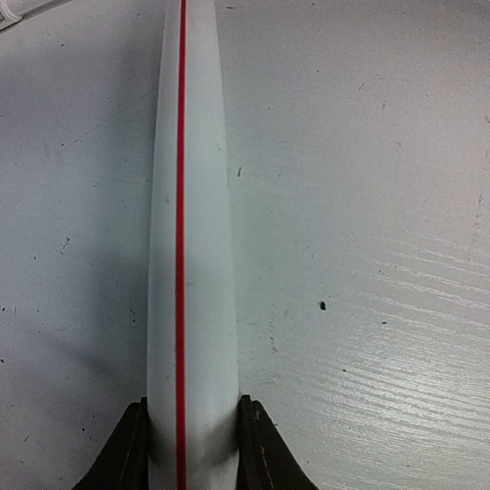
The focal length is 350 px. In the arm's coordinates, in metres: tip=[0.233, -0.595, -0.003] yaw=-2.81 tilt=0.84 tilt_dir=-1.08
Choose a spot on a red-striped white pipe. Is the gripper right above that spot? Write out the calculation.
Red-striped white pipe: at (191, 329)
Going straight down, the gripper lands at: (200, 414)
Error right in the picture ≈ 0.001 m
Error up in the picture ≈ 0.024 m
Picture right, in the arm's axes = (cos(yaw), sin(yaw)) = (cos(-2.81), sin(-2.81)) = (-0.946, -0.326)
Picture up, in the arm's axes = (-sin(yaw), cos(yaw)) = (0.326, -0.946)
Move = error right × picture right + error up × picture up = 0.001 × (-0.946, -0.326) + 0.024 × (0.326, -0.946) = (0.007, -0.023) m
Target = tip + move = (0.233, -0.595) + (0.007, -0.023) = (0.240, -0.618) m
Distance to move = √(0.007² + (-0.023)²) = 0.024 m
Lined up (within 0.02 m)? 0.024 ≥ 0.02, so no
